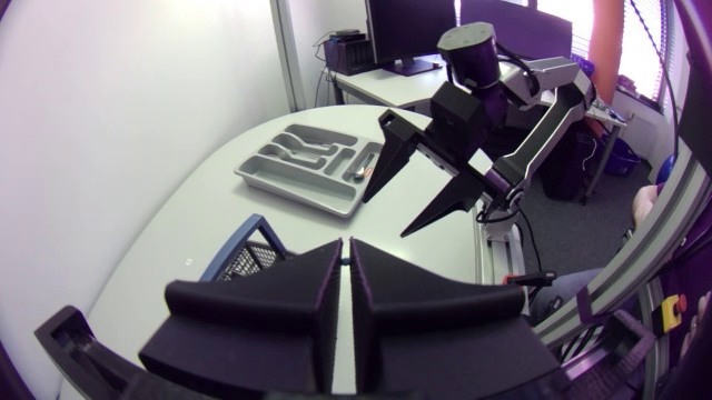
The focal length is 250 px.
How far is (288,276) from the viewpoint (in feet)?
0.191

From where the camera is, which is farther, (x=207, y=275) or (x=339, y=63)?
(x=339, y=63)

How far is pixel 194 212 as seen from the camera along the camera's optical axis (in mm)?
623

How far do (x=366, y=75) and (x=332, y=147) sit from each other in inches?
32.67

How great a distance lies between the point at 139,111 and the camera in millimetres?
545

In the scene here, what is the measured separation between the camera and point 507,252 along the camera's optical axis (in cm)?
40.0

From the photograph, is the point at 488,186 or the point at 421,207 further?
the point at 421,207

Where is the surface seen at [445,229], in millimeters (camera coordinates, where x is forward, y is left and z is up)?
(506, -215, -103)

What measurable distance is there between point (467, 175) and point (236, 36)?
1077 millimetres

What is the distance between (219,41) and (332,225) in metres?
0.845

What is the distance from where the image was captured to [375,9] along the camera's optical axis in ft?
3.336

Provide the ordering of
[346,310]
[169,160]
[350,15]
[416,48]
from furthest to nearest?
[350,15] > [416,48] > [169,160] > [346,310]

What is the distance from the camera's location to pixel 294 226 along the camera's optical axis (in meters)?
0.560

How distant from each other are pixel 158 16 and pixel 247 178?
62.8cm

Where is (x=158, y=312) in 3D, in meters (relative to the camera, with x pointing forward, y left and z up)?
(0.385, 0.413, -0.290)

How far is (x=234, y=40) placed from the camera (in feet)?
2.882

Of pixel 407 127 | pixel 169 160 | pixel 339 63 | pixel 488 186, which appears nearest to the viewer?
pixel 488 186

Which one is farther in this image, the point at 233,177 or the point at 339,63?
the point at 339,63

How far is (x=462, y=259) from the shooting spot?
445mm

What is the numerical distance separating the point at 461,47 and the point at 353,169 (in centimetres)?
48.6

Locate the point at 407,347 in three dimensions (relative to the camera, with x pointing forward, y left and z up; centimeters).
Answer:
(3.6, -1.1, -2.9)

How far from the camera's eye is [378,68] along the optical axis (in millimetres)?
1435

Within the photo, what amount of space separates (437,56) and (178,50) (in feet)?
5.530
